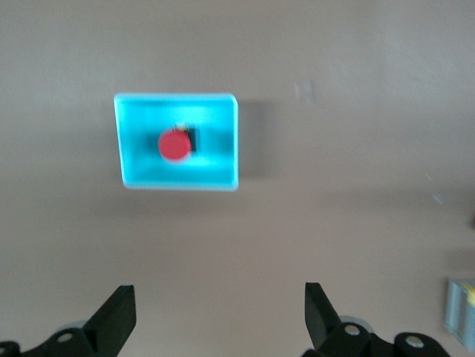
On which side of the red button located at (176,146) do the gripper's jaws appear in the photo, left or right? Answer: right
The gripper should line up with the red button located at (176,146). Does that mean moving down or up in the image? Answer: up
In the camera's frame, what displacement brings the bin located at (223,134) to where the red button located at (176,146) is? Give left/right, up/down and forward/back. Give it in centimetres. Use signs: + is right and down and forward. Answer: [-5.1, 2.5, -7.0]
